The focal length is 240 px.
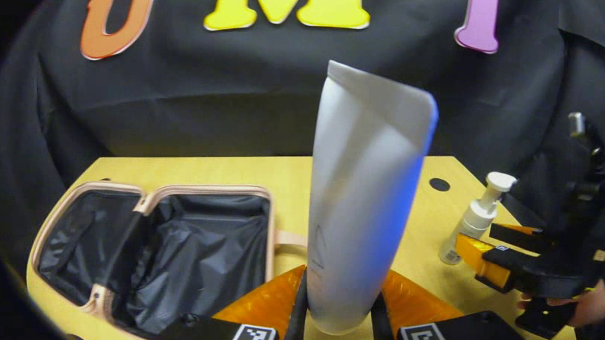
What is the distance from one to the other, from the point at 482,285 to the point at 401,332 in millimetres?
318

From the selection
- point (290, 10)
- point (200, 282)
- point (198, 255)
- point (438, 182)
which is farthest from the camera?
point (438, 182)

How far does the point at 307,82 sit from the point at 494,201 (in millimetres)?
408

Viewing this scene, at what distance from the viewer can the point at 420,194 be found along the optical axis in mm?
433

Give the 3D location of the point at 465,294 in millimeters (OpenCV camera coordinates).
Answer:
(223, 209, 232)

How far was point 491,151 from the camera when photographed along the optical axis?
0.540 m

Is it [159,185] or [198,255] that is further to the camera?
[159,185]

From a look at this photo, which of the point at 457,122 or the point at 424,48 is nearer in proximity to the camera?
the point at 424,48

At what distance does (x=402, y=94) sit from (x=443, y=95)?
54.3cm

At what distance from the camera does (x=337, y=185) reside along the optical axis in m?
0.067

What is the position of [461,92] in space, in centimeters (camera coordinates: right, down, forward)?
(38.1, -22.0, 45.1)

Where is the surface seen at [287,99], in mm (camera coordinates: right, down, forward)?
(-35, -165, 471)

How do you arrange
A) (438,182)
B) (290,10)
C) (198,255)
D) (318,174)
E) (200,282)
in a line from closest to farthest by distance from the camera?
(318,174) → (200,282) → (198,255) → (290,10) → (438,182)

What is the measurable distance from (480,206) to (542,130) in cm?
56.4

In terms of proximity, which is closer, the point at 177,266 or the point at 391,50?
the point at 177,266

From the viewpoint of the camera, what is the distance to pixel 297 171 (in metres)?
0.513

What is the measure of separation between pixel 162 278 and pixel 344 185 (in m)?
0.345

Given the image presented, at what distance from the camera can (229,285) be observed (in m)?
0.274

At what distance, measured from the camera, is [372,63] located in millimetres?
421

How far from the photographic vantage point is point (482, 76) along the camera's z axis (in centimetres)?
41.8

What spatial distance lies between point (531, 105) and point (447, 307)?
2.374 ft

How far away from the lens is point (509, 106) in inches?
17.64

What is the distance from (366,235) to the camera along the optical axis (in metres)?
0.066
